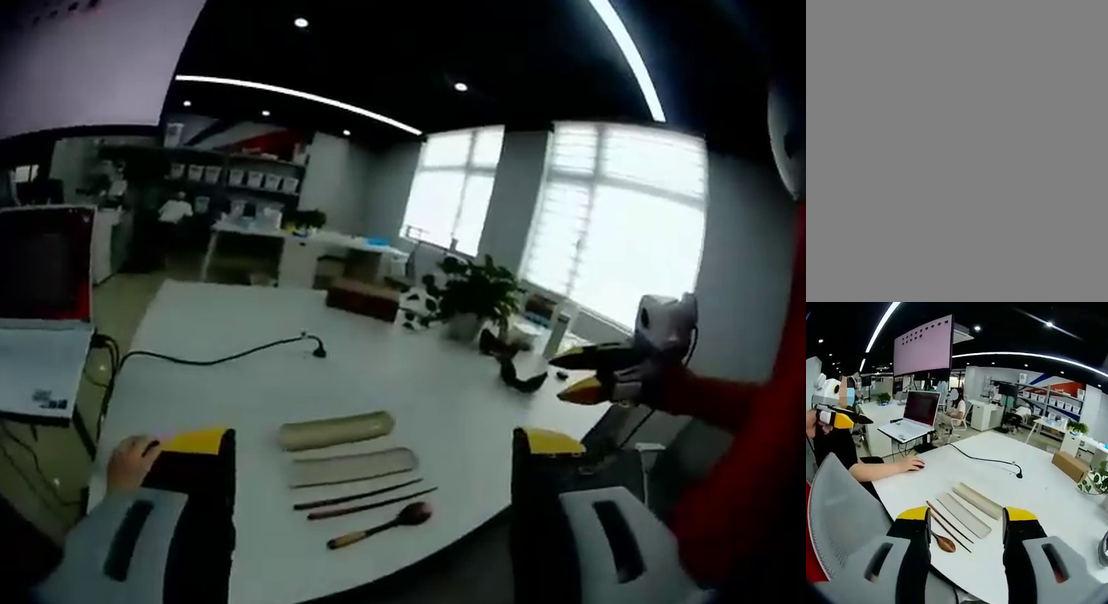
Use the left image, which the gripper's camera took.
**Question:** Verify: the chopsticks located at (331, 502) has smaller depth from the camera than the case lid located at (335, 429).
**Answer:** yes

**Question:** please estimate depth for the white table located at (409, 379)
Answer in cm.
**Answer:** 79.7 centimetres

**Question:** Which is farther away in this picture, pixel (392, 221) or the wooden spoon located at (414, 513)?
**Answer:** pixel (392, 221)

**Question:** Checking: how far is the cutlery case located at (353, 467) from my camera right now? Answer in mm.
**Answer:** 448 millimetres

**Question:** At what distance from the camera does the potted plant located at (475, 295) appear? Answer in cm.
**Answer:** 114.1 centimetres

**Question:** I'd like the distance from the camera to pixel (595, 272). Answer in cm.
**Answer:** 216.5 centimetres

